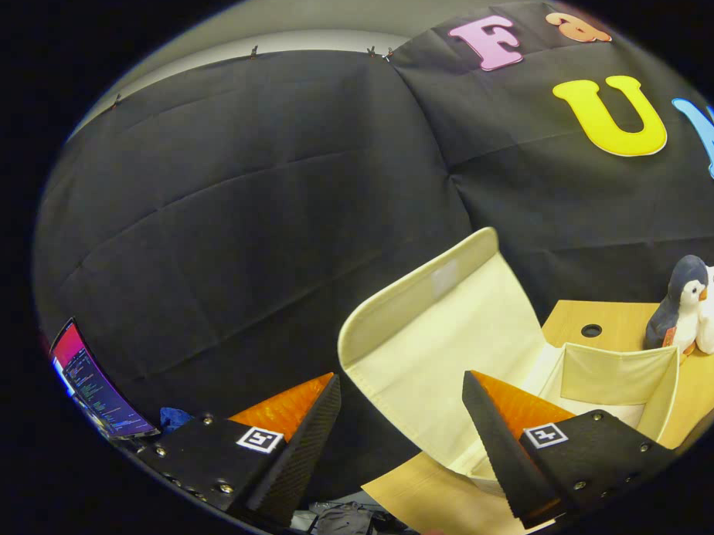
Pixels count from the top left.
Query: Give me the range from the camera to pixel 205,266.
Result: 52.9 cm.
Query: Check whether pixel 338,269 lies at a greater depth than pixel 223,262.
Result: yes
Query: What is the distance between the camera and pixel 264,157?
Result: The camera is 58.4 cm from pixel 264,157.
Query: distance camera pixel 271,390
Result: I'd say 57.3 cm.
Query: Guess how far pixel 544,252 is from the lens.
Result: Approximately 65.6 cm.
